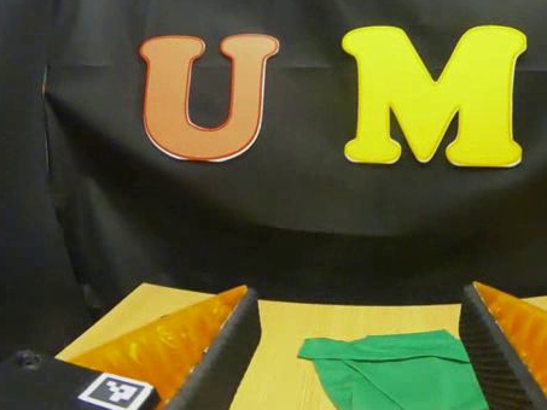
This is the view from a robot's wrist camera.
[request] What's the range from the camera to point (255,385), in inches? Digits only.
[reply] 21.1
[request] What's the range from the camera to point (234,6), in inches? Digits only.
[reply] 26.3
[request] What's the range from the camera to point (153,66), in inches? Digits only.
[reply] 29.0
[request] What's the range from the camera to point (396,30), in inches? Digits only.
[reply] 22.7
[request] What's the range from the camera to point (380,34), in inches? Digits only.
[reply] 23.2
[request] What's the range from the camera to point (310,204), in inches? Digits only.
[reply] 28.7
